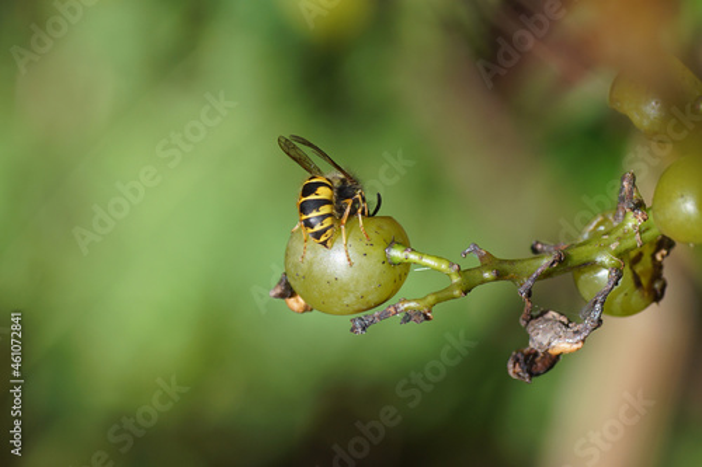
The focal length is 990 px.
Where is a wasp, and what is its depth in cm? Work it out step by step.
Position in the image: (326, 197)
Edge pixels: (298, 136), (353, 264)
Apparent size = √((353 − 298)² + (264 − 136)²) = 139 px
True size ≈ 2.0 cm
Distance from the camera = focal length × true size ÷ apparent size = 990 × 2.0 ÷ 139 = 14.2 cm
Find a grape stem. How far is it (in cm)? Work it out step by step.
Position in the image: (522, 268)
Edge pixels: (351, 321), (652, 220)
Apparent size = √((652 − 351)² + (321 − 220)²) = 317 px
True size ≈ 4.3 cm
Distance from the camera = focal length × true size ÷ apparent size = 990 × 4.3 ÷ 317 = 13.4 cm
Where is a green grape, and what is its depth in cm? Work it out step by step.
Position in the image: (340, 275)
Edge pixels: (289, 282), (409, 244)
Apparent size = √((409 − 289)² + (282 − 244)²) = 126 px
True size ≈ 1.7 cm
Distance from the camera = focal length × true size ÷ apparent size = 990 × 1.7 ÷ 126 = 13.4 cm
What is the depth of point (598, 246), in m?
0.134
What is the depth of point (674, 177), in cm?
12.9
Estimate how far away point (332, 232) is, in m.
0.135
